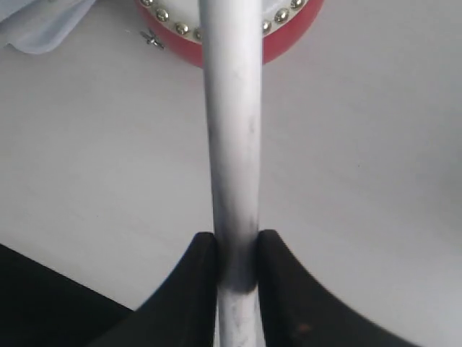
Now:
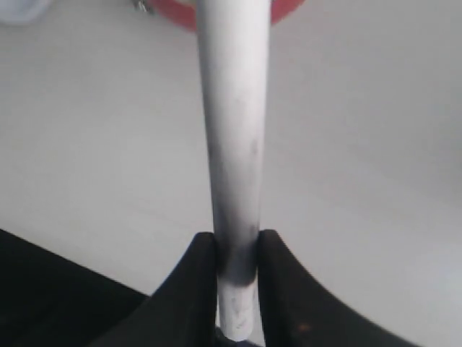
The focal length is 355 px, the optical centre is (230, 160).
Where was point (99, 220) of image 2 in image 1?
[102, 240]
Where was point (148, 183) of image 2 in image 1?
[151, 205]
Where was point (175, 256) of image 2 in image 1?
hidden
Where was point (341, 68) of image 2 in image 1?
[333, 102]
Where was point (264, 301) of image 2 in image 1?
on the gripper
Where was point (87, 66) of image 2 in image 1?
[100, 94]
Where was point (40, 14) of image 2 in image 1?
[58, 46]
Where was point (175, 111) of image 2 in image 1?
[180, 137]
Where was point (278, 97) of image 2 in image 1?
[275, 127]
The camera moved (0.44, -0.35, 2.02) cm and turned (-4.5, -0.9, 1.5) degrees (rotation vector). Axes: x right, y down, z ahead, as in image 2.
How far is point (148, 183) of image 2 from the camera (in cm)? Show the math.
In image 1: (151, 205)
Lens distortion: small
With the camera's turn undone = (151, 205) rotated by (4.5, 0.9, -1.5) degrees = (158, 179)
Shift in x = 158 - 148 = 10 px
Pixels from centre = 158 - 230 = -72 px
Depth = (focal length * move right - pixels from centre * move ahead) / shift = (355 * 0.44 - (-72) * 2.02) / 10 = (156.2 - (-145.44)) / 10 = 301.64 / 10 = 30.2 cm
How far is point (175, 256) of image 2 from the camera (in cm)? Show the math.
In image 1: hidden, so can't triangulate
Depth ~ 31.8 cm
